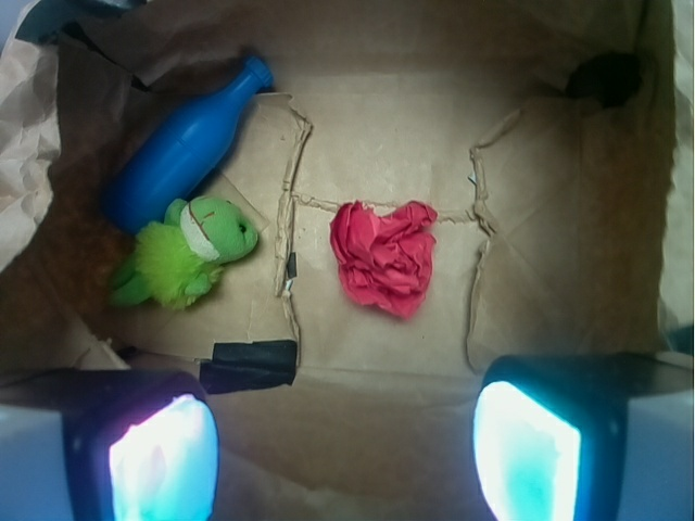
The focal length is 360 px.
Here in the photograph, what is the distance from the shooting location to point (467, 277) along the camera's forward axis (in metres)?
0.19

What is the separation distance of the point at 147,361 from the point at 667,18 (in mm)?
269

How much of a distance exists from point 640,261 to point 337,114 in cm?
16.5

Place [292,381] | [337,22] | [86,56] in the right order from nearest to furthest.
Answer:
[86,56] → [337,22] → [292,381]

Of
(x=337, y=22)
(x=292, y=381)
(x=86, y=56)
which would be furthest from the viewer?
(x=292, y=381)

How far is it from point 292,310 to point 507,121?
15.2 centimetres

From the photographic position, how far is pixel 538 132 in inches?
7.14

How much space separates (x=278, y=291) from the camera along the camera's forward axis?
197mm

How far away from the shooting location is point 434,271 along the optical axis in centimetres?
19.3

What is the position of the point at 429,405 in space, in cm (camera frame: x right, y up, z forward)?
(5.3, -7.4, 18.8)

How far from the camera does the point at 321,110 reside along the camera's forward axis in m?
0.20

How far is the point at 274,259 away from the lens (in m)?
0.20

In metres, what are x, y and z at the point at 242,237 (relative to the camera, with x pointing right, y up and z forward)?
(-0.044, 0.014, 0.179)

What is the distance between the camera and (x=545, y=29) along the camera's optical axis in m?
0.15

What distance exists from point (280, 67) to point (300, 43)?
0.02m

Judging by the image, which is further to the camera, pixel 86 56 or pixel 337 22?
pixel 337 22

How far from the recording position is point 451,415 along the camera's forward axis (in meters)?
0.19

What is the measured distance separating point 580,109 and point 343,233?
13.9 centimetres

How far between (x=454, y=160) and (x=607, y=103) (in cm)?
7.6

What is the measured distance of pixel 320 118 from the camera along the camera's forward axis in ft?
0.65

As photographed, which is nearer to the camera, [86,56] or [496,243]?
[86,56]

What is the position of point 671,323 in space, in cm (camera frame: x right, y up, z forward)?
(7.8, -1.3, 7.4)

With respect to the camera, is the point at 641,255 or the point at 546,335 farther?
the point at 546,335
